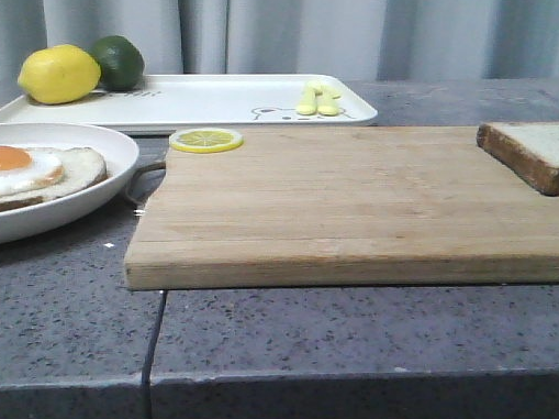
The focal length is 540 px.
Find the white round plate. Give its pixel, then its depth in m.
(10, 224), 0.276 m
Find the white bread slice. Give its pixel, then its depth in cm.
(555, 168), 32.1 cm
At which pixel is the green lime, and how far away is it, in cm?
(123, 64), 65.7 cm
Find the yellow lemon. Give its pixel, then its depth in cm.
(55, 74), 58.9 cm
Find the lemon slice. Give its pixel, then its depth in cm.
(227, 140), 41.4 cm
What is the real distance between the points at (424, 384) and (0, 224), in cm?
21.5
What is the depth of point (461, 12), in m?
0.809
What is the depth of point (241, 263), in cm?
25.5
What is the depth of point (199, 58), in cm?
78.9
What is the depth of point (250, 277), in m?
0.259
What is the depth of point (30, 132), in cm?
43.6
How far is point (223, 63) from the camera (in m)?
0.783
